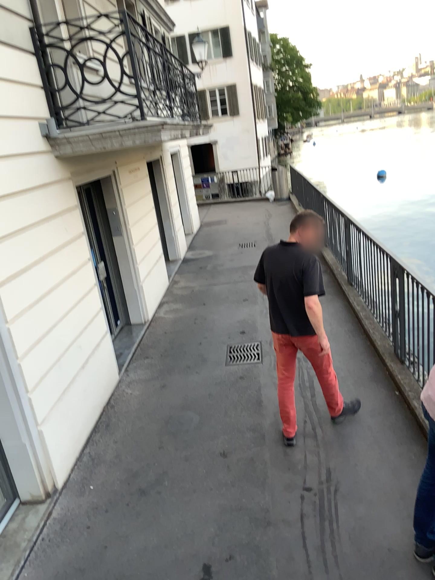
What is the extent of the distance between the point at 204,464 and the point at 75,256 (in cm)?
224

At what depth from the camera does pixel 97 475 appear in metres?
3.78

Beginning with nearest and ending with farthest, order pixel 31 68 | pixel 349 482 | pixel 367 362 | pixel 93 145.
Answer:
pixel 349 482 < pixel 31 68 < pixel 93 145 < pixel 367 362

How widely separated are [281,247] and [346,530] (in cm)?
188

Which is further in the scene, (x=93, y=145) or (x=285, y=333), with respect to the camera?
(x=93, y=145)

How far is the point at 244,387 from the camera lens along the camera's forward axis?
4.84 m

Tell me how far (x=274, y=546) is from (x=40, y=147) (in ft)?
11.6

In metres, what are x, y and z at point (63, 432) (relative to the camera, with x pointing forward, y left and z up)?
(3.89, 1.25, -1.17)

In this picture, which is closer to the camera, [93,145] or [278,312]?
[278,312]

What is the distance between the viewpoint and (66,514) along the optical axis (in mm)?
3436

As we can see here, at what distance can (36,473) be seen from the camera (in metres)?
3.50

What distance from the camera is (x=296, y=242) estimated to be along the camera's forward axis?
342cm

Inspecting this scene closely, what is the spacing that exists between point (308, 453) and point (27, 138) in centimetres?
332

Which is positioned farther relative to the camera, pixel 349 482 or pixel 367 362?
pixel 367 362

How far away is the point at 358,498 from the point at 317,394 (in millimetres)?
1144

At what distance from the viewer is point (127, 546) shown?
10.1 ft

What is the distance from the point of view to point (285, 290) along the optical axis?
3408 mm

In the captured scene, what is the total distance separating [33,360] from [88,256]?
164 cm

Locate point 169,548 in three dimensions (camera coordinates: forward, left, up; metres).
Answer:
(3.03, 0.30, -1.63)

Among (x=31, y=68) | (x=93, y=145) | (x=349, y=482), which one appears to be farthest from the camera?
(x=93, y=145)

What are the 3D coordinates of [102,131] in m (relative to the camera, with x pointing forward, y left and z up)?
(4.32, 1.04, 1.40)

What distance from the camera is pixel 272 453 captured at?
3.77 metres

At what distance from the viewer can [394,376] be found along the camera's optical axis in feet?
14.7
